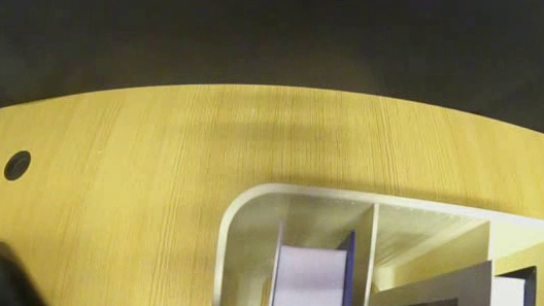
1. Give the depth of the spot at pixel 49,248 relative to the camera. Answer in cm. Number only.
34.4
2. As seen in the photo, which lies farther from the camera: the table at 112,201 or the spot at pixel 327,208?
table at 112,201
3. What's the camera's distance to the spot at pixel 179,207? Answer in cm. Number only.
37.4
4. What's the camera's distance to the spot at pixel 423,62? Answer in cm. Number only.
36.4
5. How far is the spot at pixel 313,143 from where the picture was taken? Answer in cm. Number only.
42.2
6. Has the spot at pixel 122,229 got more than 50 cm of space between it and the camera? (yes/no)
No
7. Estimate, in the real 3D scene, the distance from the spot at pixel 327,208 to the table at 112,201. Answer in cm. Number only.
29.6
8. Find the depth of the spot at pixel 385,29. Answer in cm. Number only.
32.3
